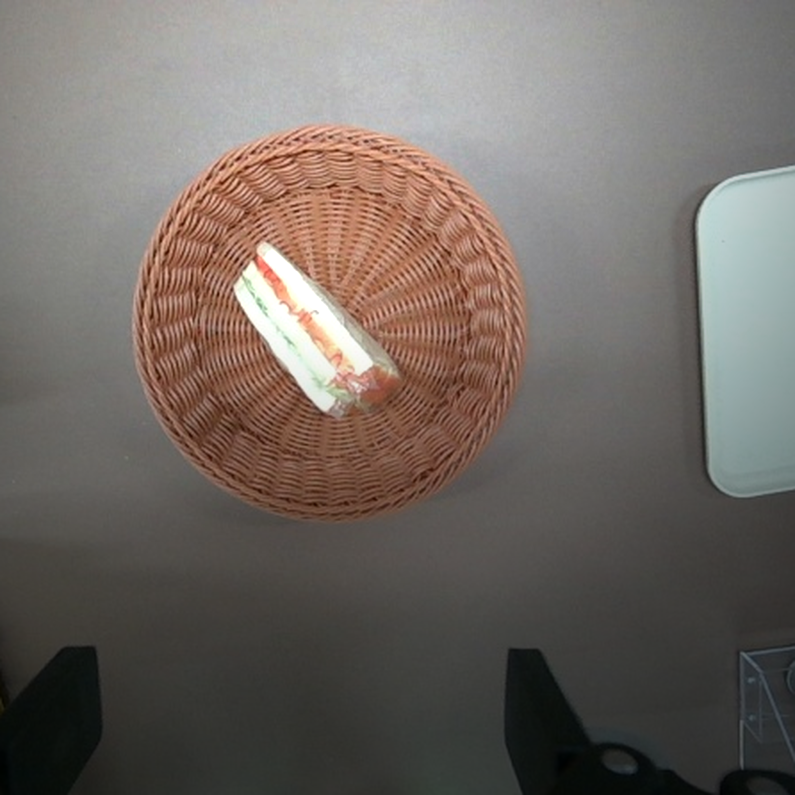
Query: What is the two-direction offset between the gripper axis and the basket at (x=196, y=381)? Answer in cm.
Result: Left: 11.7 centimeters, up: 3.0 centimeters.
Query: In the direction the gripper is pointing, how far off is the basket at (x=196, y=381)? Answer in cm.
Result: Around 40.8 centimeters.
